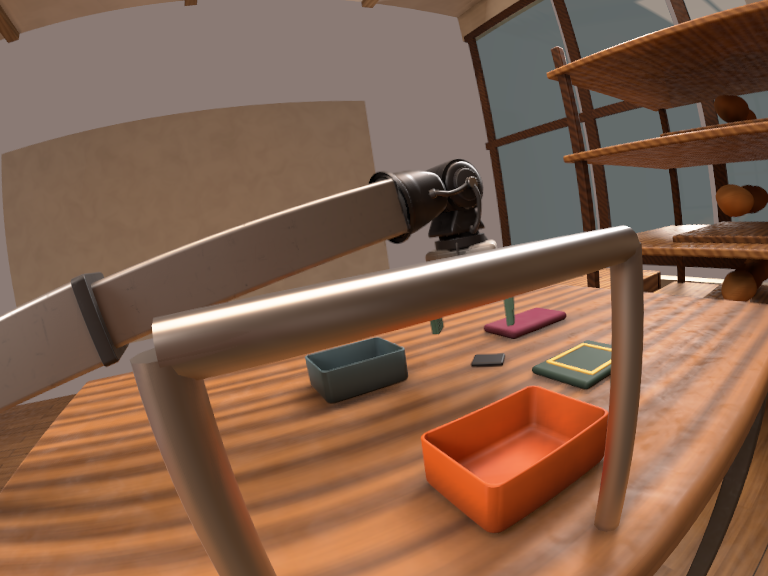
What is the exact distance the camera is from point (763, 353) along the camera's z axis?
1.195ft

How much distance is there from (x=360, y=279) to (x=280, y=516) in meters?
0.277

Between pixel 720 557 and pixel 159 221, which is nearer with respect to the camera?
pixel 720 557

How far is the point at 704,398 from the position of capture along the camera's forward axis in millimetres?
326

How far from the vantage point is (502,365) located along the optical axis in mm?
558

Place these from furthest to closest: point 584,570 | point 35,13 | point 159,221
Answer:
point 159,221, point 35,13, point 584,570

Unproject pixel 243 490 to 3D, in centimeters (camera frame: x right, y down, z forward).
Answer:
(-13.8, 19.8, 33.1)

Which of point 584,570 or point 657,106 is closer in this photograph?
point 584,570

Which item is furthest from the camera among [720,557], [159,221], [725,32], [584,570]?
[159,221]

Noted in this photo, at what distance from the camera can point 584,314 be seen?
739mm

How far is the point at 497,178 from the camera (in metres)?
4.021

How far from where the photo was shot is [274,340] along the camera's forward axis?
10.1cm

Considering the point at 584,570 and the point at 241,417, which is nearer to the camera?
the point at 584,570

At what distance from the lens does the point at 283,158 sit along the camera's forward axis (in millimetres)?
6304

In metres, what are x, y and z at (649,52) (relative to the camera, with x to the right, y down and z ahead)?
(1.102, -0.977, 1.153)

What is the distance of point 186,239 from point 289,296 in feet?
21.242

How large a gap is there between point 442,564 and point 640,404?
0.292 meters

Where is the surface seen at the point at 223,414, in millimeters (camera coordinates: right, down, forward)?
(-234, 185, 518)

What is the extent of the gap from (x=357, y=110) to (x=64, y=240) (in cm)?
566.1

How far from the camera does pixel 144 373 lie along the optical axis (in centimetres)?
8.7

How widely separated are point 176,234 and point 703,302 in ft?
21.198

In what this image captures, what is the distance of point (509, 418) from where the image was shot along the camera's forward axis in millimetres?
359

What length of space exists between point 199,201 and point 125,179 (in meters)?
1.343
